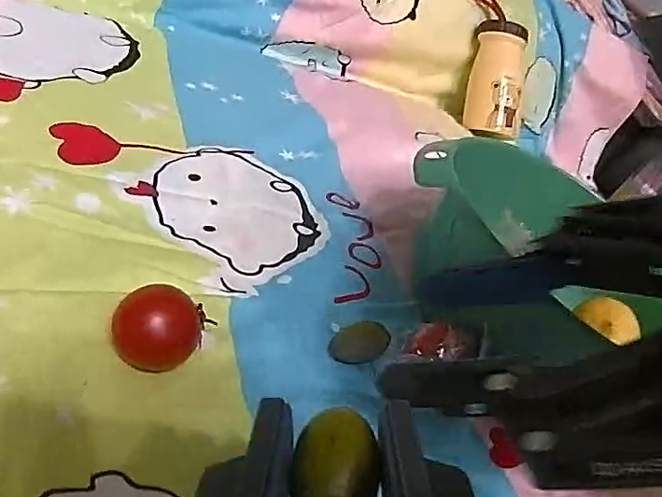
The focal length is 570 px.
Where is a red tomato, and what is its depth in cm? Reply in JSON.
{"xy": [155, 322], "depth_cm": 19.7}
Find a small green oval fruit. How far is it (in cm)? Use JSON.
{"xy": [337, 457], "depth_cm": 10.7}
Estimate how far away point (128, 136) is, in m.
0.309
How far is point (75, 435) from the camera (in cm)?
16.9
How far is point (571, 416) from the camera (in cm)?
15.0
